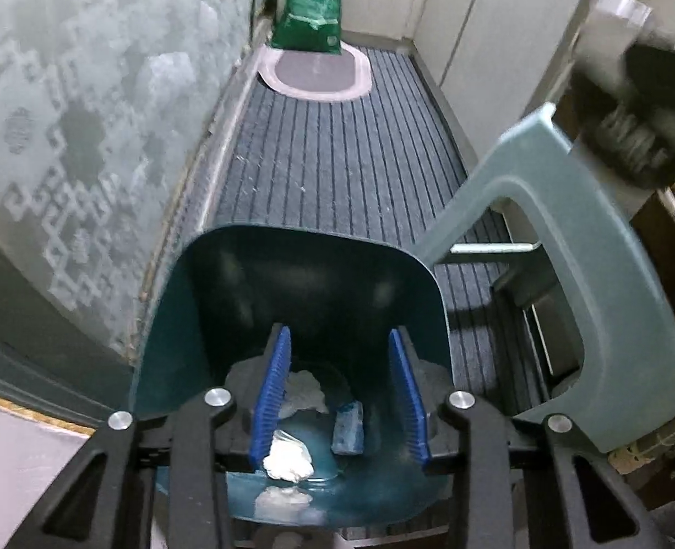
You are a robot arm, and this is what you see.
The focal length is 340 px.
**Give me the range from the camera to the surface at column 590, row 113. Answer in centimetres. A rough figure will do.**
7 centimetres

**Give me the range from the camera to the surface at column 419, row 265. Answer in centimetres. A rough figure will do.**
28 centimetres

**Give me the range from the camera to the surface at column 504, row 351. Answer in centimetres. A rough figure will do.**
57 centimetres

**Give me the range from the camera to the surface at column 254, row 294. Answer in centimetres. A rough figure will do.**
34 centimetres

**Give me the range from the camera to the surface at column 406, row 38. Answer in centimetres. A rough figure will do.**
115 centimetres

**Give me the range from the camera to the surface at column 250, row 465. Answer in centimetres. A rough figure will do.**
7 centimetres

